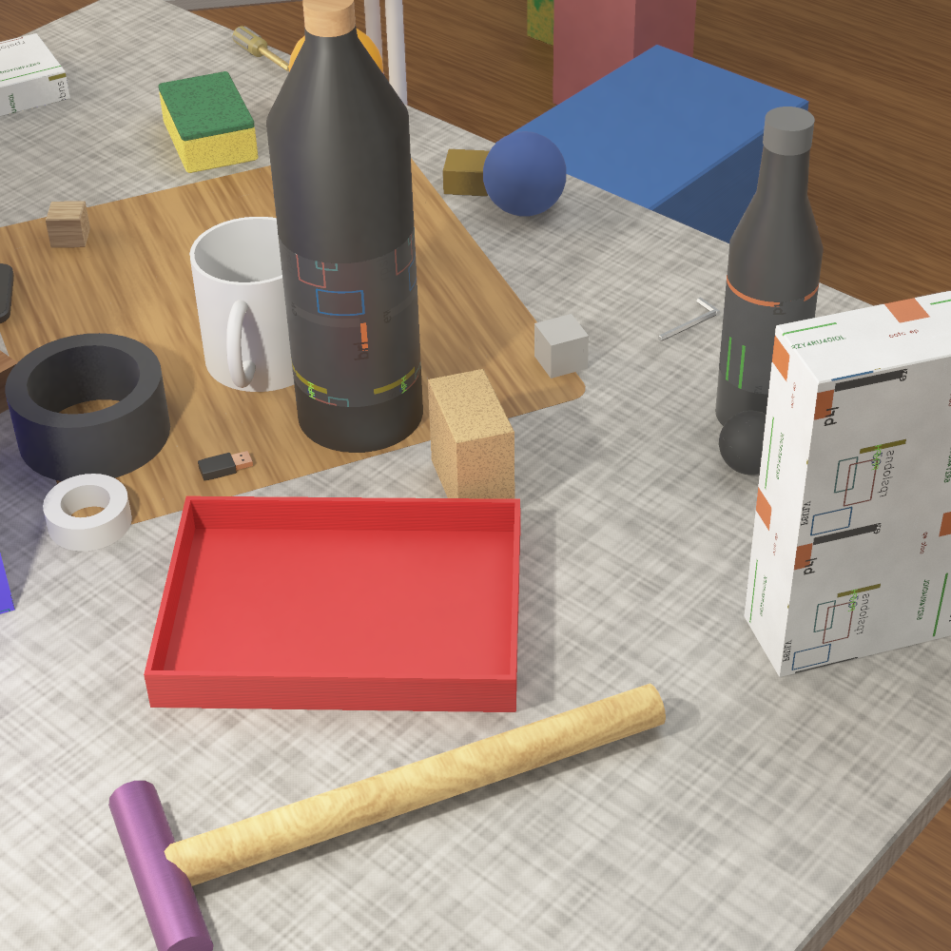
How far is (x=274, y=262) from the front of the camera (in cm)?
131.0

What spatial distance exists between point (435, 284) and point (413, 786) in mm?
509

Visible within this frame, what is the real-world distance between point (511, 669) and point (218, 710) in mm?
174

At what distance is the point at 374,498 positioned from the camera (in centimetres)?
115.4

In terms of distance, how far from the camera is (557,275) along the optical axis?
1389 mm

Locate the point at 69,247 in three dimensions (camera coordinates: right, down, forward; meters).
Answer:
(-0.322, -0.181, 1.431)

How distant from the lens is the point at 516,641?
3.469 ft

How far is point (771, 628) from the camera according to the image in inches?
41.86

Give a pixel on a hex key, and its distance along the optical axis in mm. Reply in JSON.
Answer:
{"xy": [693, 321], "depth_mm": 1333}

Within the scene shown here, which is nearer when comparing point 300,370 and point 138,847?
point 138,847

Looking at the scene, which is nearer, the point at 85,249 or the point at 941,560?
the point at 941,560

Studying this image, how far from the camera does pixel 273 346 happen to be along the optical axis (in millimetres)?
1262

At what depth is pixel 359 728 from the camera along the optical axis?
1045 millimetres

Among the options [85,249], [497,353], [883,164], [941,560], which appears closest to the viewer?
[941,560]

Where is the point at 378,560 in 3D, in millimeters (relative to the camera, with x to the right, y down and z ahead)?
(-62, 54, 1147)

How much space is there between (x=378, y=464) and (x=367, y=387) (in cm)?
5.8

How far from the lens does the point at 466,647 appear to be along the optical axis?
3.570 feet

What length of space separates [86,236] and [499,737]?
24.93 inches
